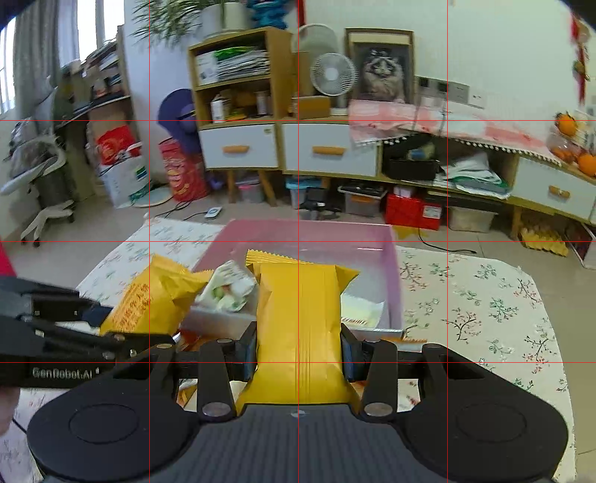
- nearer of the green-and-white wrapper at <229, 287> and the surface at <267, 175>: The green-and-white wrapper at <229, 287>
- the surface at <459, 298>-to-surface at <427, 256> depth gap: 7.3 centimeters
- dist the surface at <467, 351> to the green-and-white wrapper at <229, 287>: 28.2 centimeters
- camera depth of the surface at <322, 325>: 11.3 centimeters
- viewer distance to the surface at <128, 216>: 138.0 centimeters
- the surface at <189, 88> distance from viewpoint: 108.1 centimeters
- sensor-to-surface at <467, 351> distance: 25.7 centimeters
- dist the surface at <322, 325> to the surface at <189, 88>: 141.6 centimeters
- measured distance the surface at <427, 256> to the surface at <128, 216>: 156.9 centimeters
